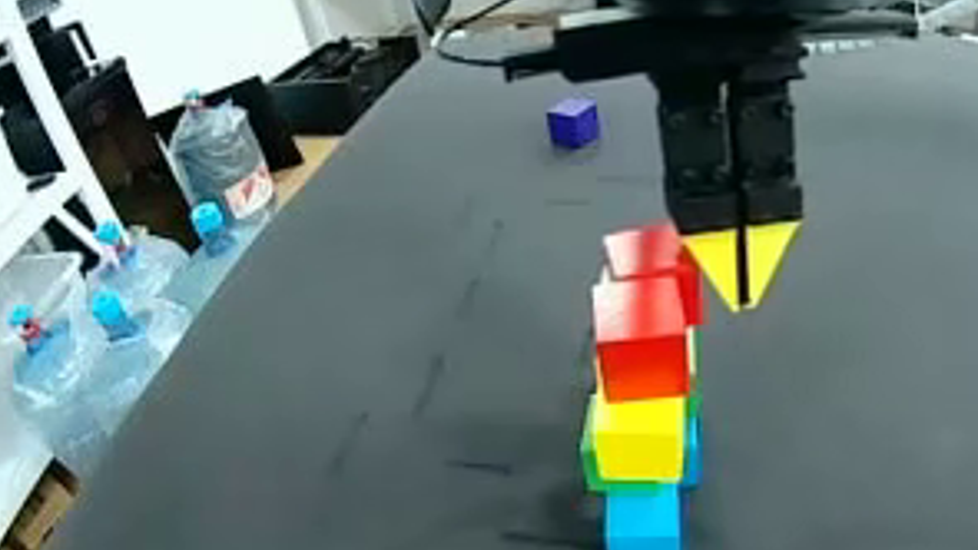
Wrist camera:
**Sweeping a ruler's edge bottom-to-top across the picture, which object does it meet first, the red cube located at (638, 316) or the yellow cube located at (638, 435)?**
the yellow cube

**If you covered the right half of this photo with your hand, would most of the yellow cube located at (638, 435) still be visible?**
no

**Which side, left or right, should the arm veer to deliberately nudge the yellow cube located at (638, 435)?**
right

